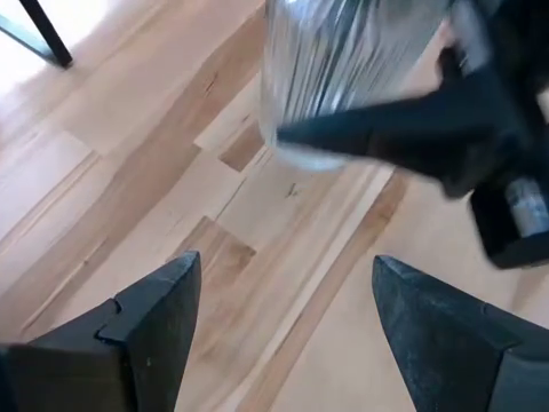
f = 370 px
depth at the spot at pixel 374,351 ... 8.7 inches
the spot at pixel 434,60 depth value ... 10.6 inches
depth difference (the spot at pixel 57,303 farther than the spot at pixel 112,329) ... 6.3 inches
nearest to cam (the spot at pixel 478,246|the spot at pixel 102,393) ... the spot at pixel 102,393
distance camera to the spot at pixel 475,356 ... 2.6 inches
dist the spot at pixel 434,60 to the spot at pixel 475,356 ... 10.0 inches
